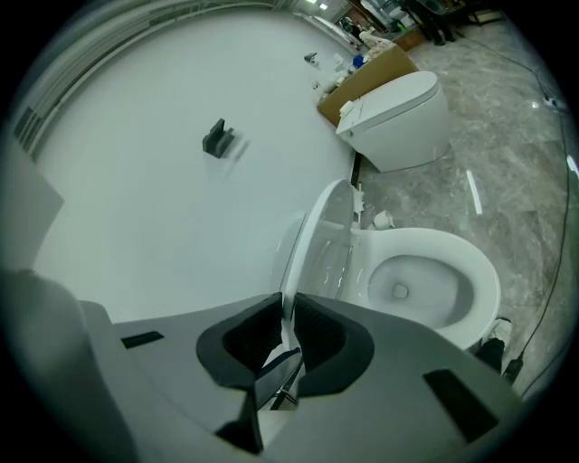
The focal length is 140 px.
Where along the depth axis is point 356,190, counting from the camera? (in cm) 106.0
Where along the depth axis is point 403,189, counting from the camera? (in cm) 73.7
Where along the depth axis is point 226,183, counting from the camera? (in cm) 63.3
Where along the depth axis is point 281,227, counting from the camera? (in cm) 51.4
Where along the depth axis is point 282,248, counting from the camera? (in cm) 45.8
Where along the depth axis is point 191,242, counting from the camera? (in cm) 55.3
